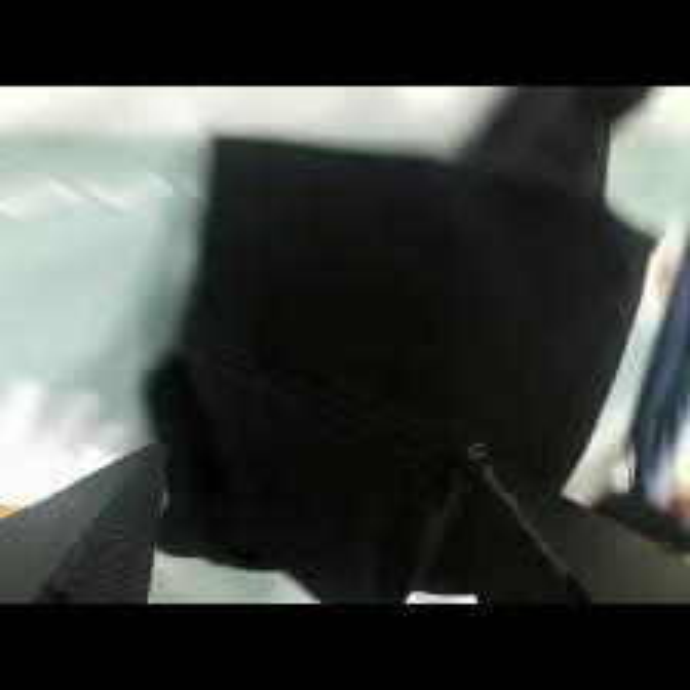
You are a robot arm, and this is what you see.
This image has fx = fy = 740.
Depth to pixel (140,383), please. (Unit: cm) 26.4
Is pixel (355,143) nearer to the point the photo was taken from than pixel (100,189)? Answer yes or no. no
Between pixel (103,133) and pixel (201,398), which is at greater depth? pixel (201,398)
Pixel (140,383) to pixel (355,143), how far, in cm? 13.8
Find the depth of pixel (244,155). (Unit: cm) 27.4
